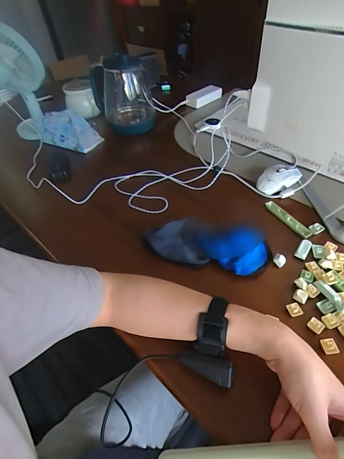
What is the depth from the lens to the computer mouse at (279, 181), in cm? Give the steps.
Edge pixels: (256, 188), (298, 170)
Real span across the line of sight: about 10.6 cm
Apparent span = sqrt((298 - 256)^2 + (188 - 170)^2) = 46 px
Focal length: about 250 px
Distance from the camera = focal length * real span / apparent span = 250 * 10.6 / 46 = 57.6 cm
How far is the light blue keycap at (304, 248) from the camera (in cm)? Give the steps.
Edge pixels: (308, 240), (298, 258)
Real span across the line of sight: about 3.8 cm
Apparent span = sqrt((308 - 298)^2 + (258 - 240)^2) = 21 px
Distance from the camera = focal length * real span / apparent span = 250 * 3.8 / 21 = 45.2 cm
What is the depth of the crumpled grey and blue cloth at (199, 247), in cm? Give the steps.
Edge pixels: (145, 233), (270, 258)
Real span across the line of sight: about 23.6 cm
Apparent span = sqrt((270 - 145)^2 + (258 - 233)^2) = 127 px
Distance from the camera = focal length * real span / apparent span = 250 * 23.6 / 127 = 46.5 cm
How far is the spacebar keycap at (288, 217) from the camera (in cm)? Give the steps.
Edge pixels: (266, 202), (309, 237)
Real span across the line of sight: about 11.2 cm
Apparent span = sqrt((309 - 266)^2 + (237 - 202)^2) = 55 px
Distance from the camera = focal length * real span / apparent span = 250 * 11.2 / 55 = 50.9 cm
